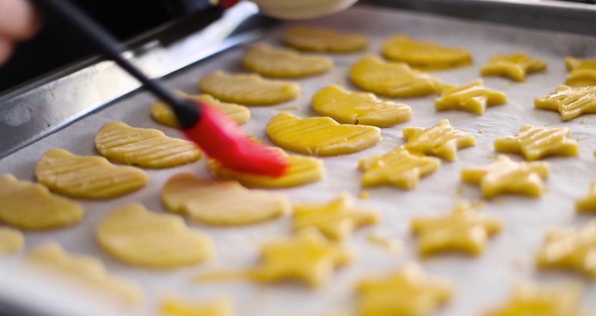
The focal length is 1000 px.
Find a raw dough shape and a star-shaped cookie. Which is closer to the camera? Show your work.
Raw dough shape: pixel (221, 202), depth ≈ 47.8 cm
Star-shaped cookie: pixel (301, 258), depth ≈ 42.9 cm
Depths: 42.9 < 47.8
Closer: star-shaped cookie
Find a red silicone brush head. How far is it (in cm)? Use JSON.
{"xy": [233, 145], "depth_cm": 48.4}
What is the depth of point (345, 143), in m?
0.53
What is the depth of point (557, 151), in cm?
51.4
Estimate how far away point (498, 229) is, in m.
0.45
